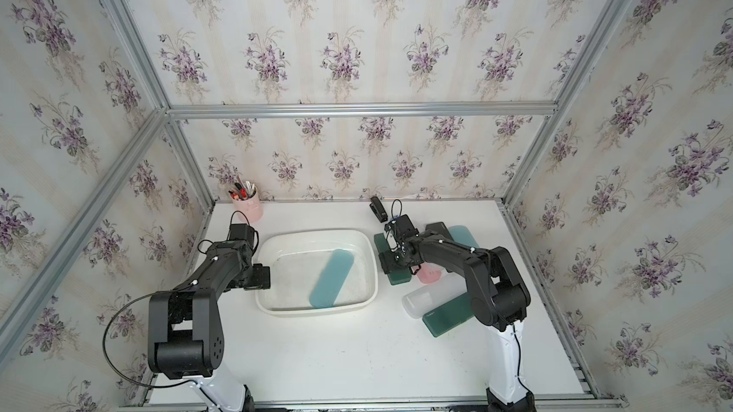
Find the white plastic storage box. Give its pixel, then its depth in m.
(297, 258), 1.060 m
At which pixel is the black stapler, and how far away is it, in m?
(378, 209), 1.163 m
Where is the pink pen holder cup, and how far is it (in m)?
(252, 206), 1.099 m
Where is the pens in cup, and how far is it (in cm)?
(239, 193), 108.0 cm
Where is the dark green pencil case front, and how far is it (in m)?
(440, 320), 0.909 m
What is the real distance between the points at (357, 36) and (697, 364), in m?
1.053
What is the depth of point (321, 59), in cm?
88.0
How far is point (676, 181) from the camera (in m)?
0.661
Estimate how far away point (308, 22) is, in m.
0.812
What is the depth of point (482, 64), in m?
0.900
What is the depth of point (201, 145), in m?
1.066
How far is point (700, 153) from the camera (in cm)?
61.6
